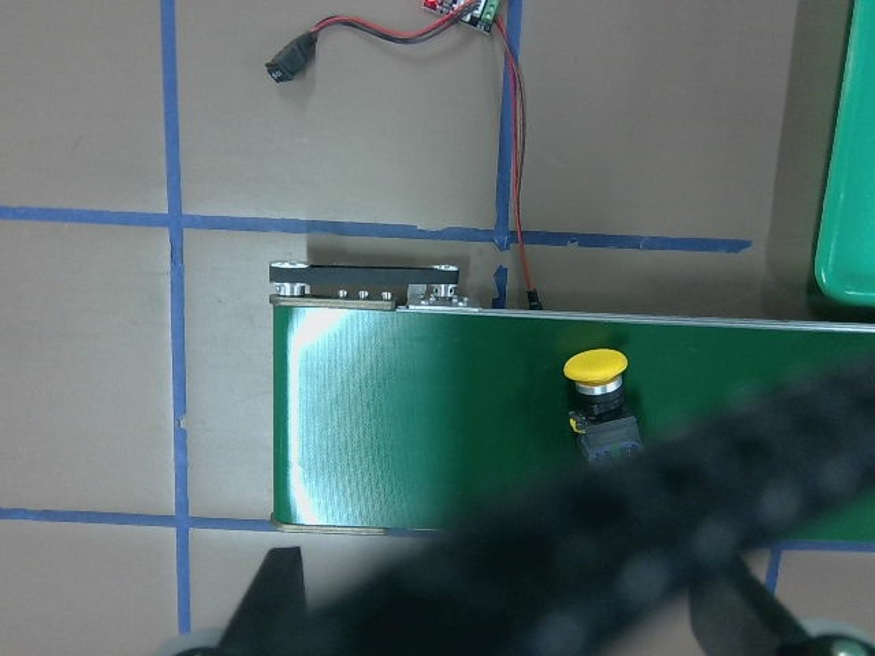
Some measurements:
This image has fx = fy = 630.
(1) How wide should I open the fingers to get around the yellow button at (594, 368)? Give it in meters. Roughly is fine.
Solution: ~0.02 meters
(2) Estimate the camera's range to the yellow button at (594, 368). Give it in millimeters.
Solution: ~402 millimeters
